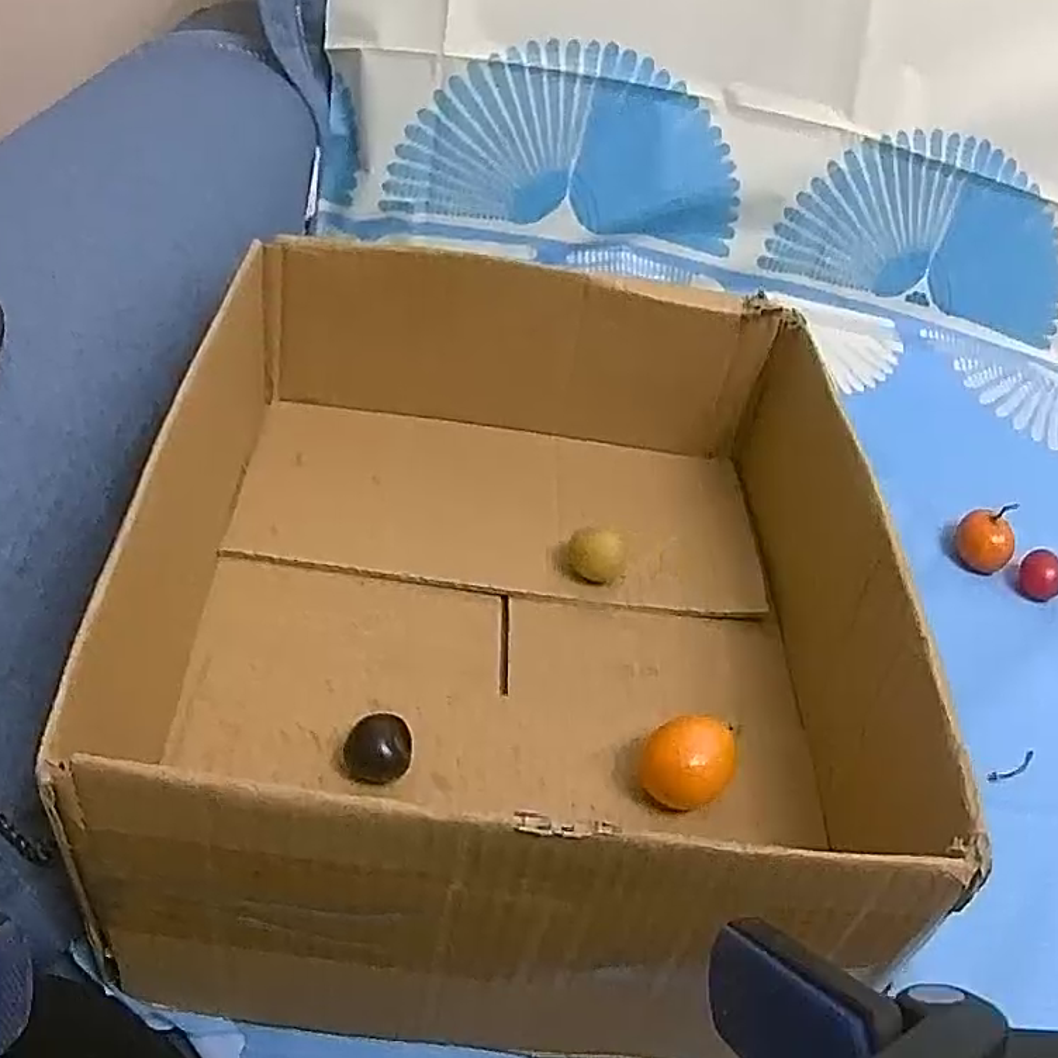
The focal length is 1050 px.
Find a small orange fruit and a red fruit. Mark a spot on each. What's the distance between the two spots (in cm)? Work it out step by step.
Small orange fruit: at (691, 751), depth ≈ 37.8 cm
Red fruit: at (1043, 574), depth ≈ 52.2 cm
Difference across the image ≈ 28.5 cm
Depth difference = 52.2 - 37.8 = 14.4 cm
Straight-line distance = sqrt(difference across the image^2 + depth difference^2) = sqrt(28.5^2 + 14.4^2) = 31.9 cm
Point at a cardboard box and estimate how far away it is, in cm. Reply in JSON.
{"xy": [387, 441], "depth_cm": 54.5}
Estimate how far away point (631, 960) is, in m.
0.31
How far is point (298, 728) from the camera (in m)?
0.41
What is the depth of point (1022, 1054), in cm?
8.1
